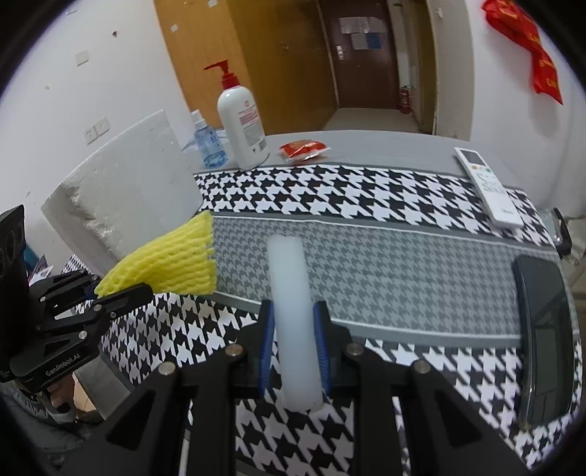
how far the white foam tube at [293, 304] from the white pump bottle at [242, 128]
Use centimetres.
30.2 centimeters
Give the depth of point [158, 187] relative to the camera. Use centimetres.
23.1 centimeters
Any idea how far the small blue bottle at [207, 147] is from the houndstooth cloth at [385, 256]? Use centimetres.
38.5 centimeters
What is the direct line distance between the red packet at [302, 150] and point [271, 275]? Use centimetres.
25.5 centimeters
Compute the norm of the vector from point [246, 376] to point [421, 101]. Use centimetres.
285.6 centimeters
